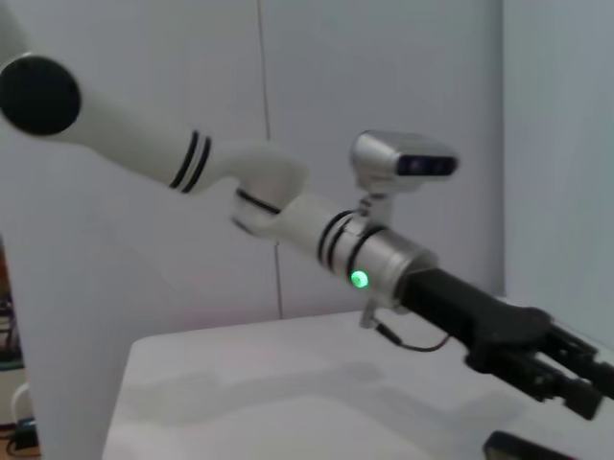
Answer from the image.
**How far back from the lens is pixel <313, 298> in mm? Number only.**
932

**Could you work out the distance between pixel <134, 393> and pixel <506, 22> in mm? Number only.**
756

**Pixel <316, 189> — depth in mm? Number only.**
911

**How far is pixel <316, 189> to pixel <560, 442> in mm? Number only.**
504

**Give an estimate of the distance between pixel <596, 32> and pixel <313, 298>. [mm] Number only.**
541

